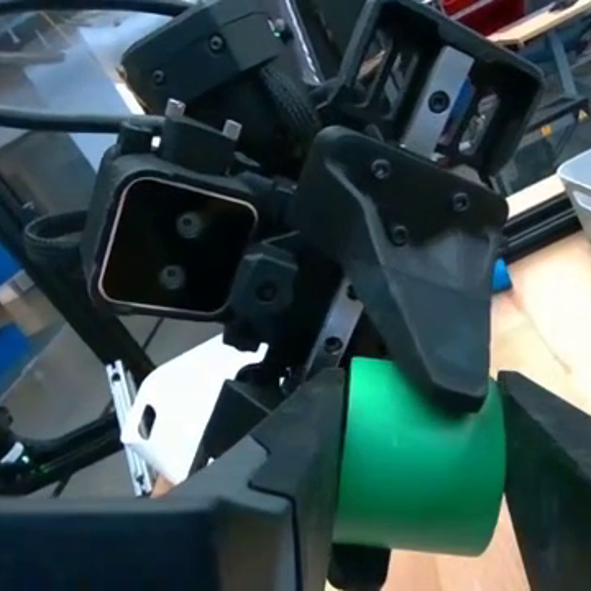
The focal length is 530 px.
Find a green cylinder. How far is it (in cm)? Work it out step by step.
Location: (422, 462)
Edges: (415, 549), (429, 400)
Apparent size = √((429 − 415)² + (549 − 400)²) = 150 px
Real size ≈ 2.8 cm
Depth = focal length × real size / apparent size = 530 × 2.8 / 150 = 9.9 cm
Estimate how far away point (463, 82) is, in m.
0.149
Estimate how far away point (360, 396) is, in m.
0.098
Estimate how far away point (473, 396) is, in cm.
9.6
